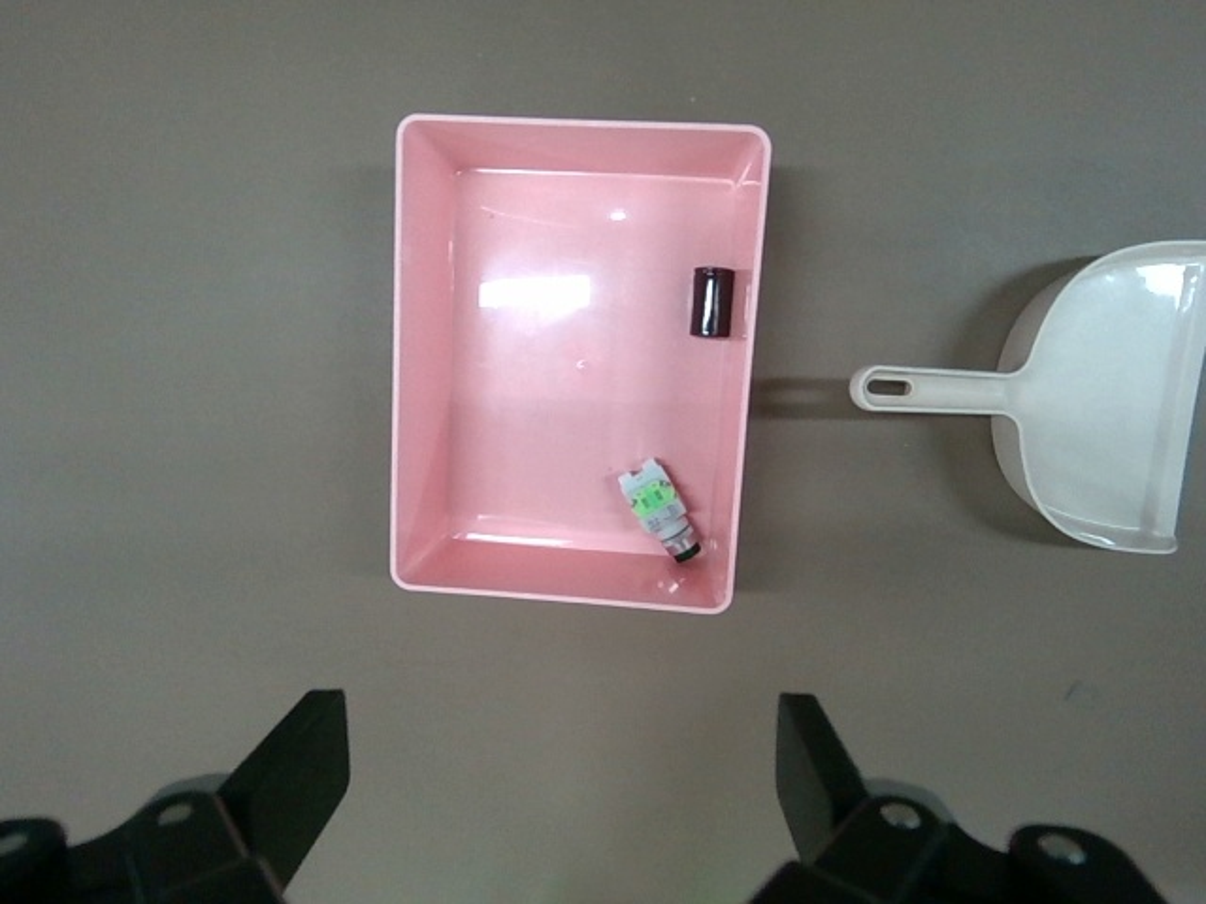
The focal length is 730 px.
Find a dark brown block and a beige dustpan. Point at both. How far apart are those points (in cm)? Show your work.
Dark brown block: at (709, 304), depth ≈ 54.5 cm
Beige dustpan: at (1110, 424), depth ≈ 56.1 cm
Offset in the image plane ≈ 32.7 cm
Depth offset = 56.1 - 54.5 = 1.6 cm
Total distance = sqrt(offset in the image plane^2 + depth offset^2) = sqrt(32.7^2 + 1.6^2) = 32.7 cm
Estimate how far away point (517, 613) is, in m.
0.615
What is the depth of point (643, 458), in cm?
59.4
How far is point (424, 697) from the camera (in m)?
0.630
